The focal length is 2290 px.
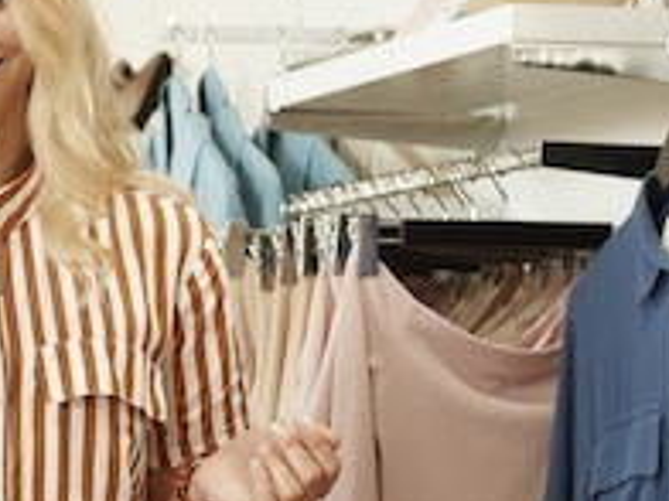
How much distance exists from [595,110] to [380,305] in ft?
1.93

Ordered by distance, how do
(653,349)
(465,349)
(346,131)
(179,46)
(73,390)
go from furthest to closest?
1. (179,46)
2. (346,131)
3. (465,349)
4. (653,349)
5. (73,390)

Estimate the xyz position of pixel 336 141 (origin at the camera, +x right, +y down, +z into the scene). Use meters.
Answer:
(0.00, -0.18, 3.82)

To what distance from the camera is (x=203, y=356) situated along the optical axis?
6.24ft

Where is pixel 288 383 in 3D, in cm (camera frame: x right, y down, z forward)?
(-6, 17, 287)

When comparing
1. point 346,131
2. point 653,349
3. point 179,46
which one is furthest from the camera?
point 179,46

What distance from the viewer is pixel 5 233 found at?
6.02 feet

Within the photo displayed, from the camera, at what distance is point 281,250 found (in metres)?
2.94

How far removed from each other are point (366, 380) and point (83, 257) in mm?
811

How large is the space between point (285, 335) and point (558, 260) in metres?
0.40

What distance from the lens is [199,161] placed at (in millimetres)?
3603

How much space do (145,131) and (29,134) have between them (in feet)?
7.39

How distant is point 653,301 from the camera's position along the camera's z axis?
2151 millimetres

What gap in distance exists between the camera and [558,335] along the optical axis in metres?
2.65

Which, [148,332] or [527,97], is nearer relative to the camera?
[148,332]

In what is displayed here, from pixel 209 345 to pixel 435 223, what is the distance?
0.78 meters

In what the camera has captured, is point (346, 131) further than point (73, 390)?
Yes

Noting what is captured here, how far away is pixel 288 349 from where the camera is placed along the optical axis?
2.90 m

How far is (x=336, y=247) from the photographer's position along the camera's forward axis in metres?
2.67

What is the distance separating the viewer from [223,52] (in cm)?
460

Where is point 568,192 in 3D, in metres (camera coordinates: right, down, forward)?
(0.31, -0.08, 3.16)

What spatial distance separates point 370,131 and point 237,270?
1.09 feet
